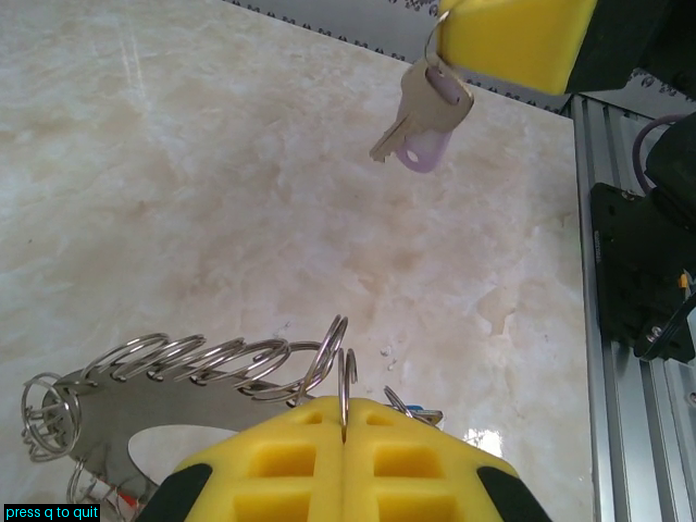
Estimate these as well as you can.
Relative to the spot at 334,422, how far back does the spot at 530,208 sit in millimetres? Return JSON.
{"answer_mm": 338}

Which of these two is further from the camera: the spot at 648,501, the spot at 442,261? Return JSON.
{"answer": "spot at 442,261"}

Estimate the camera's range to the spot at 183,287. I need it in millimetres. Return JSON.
{"answer_mm": 295}

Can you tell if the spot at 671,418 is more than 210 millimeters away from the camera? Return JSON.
{"answer": true}

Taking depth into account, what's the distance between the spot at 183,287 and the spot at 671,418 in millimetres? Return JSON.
{"answer_mm": 353}

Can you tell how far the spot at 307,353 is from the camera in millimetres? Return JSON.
{"answer_mm": 282}

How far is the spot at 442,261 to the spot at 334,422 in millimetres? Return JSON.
{"answer_mm": 288}

